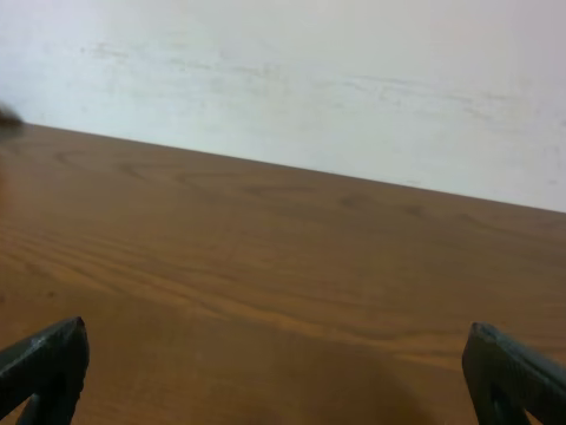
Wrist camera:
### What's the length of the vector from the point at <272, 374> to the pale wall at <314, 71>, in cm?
Somewhere around 42.3 centimetres.

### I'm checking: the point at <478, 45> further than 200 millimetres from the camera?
yep

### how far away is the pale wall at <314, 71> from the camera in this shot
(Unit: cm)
The depth is 55.2 centimetres.

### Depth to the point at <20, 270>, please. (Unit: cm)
35.3 centimetres or so.

